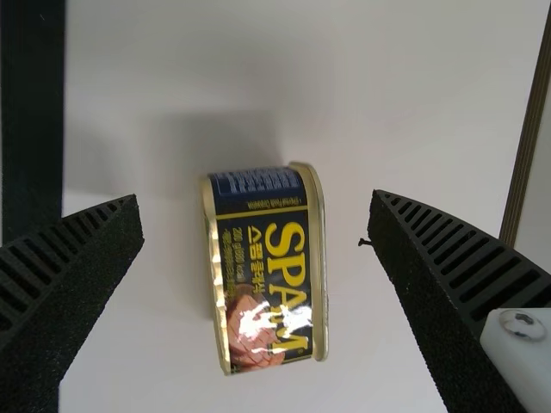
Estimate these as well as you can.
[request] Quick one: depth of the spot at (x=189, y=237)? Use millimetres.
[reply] 182
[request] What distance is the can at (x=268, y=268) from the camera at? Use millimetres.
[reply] 131
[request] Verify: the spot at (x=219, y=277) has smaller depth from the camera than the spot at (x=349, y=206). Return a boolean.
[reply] true
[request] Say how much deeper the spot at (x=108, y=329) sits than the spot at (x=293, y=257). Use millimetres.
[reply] 45
